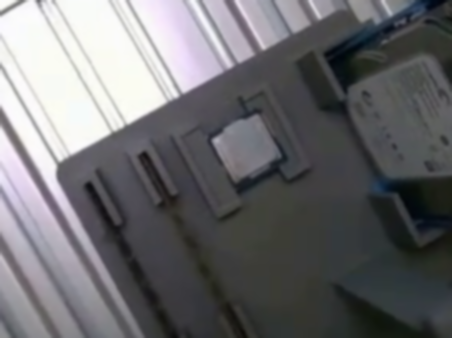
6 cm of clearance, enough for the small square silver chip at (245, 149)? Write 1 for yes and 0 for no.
1
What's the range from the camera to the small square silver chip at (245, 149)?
36.7 cm
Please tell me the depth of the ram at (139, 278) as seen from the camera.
37.6 cm
